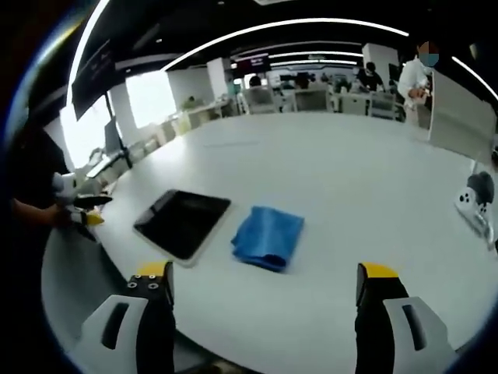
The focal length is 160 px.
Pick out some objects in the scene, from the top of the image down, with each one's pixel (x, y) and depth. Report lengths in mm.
- black monitor: [258, 63], 2254 mm
- office chair: [316, 99], 1633 mm
- office chair: [257, 100], 2014 mm
- office chair: [382, 105], 1850 mm
- office chair: [353, 105], 2107 mm
- office chair: [196, 119], 3715 mm
- office chair: [181, 125], 3733 mm
- office chair: [168, 132], 4022 mm
- office chair: [152, 143], 4007 mm
- black tablet: [178, 222], 308 mm
- blue cloth: [268, 238], 223 mm

